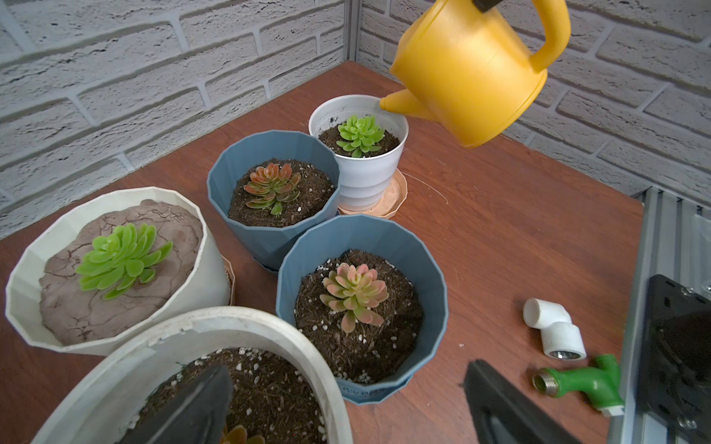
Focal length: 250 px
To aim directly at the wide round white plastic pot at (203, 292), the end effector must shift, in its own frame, down.
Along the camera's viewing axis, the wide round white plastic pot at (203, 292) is 0.217 metres out.
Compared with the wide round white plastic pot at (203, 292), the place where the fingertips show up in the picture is lower.
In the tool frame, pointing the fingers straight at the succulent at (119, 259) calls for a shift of 0.185 metres left and 0.023 metres down.
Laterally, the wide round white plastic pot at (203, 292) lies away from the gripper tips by 0.127 metres left.
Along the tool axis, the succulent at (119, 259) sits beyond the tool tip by 0.106 metres.
